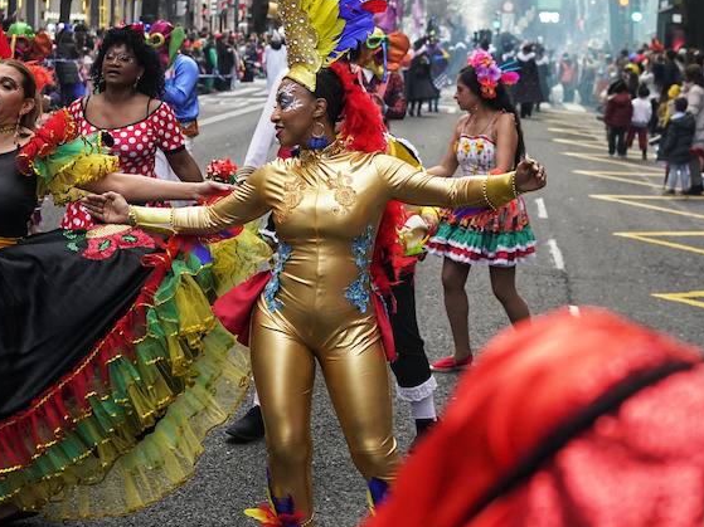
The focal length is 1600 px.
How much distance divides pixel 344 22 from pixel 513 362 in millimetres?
4984

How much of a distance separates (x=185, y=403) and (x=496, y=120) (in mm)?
4252

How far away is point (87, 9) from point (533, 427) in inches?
2458

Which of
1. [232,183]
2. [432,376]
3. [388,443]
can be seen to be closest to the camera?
[388,443]

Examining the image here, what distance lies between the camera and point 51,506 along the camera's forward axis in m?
6.33

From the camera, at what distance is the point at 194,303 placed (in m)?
6.30

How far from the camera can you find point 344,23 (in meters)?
6.25

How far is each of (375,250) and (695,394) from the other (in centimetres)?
481

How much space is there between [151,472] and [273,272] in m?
1.05

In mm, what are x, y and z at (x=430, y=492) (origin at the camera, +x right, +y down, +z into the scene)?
(68, 198, 1399)

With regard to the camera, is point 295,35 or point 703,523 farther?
point 295,35

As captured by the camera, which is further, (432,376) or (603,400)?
(432,376)

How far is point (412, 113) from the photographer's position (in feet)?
130

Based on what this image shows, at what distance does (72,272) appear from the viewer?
635 centimetres

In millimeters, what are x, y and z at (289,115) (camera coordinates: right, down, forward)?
(-222, -526, 5669)

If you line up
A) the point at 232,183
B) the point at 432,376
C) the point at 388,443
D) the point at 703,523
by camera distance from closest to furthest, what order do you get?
the point at 703,523
the point at 388,443
the point at 232,183
the point at 432,376

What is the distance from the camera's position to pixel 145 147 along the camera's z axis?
9.44 m

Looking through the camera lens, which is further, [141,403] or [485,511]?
[141,403]

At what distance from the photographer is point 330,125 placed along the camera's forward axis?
5817mm

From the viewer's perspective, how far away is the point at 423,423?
306 inches

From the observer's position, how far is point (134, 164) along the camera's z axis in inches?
370

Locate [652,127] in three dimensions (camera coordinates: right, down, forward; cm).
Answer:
(593, -267, 3118)

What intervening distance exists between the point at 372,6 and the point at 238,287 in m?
1.25
